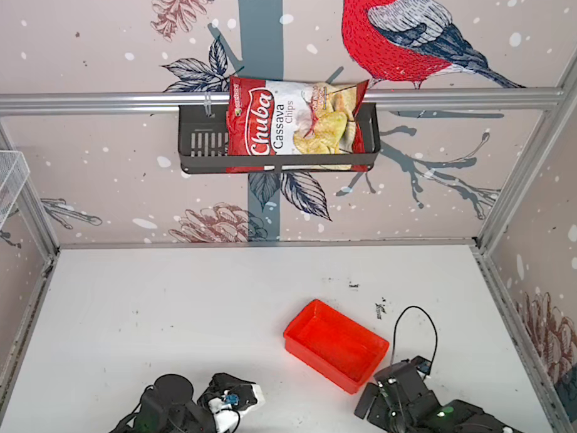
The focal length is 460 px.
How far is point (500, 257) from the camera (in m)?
1.26
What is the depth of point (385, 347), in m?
0.96
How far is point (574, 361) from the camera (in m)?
0.94
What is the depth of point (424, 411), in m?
0.69
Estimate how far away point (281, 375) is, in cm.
98.2
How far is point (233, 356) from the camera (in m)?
1.01
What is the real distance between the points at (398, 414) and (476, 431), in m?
0.16
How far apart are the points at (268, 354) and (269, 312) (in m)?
0.12
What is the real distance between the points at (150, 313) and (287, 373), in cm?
36.0
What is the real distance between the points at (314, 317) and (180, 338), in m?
0.32
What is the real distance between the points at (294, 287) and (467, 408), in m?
0.55
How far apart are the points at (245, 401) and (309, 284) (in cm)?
55.8
